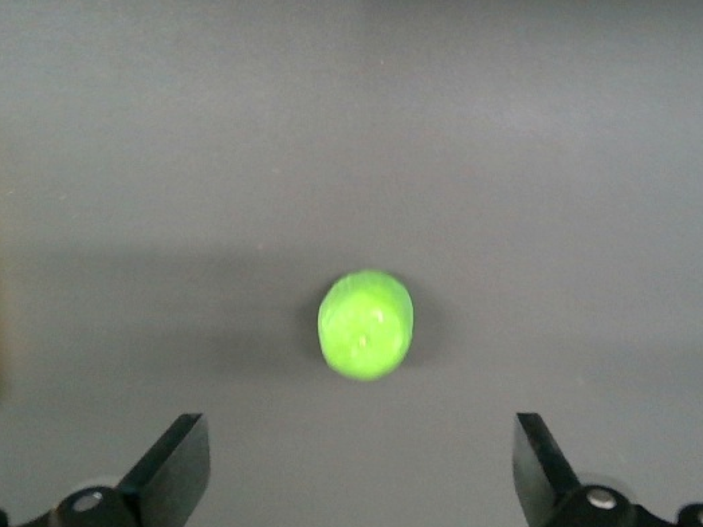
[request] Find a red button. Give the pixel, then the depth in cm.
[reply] no red button visible
[request] the spot at pixel x=392, y=66 further than 20 centimeters from cam
[reply] yes
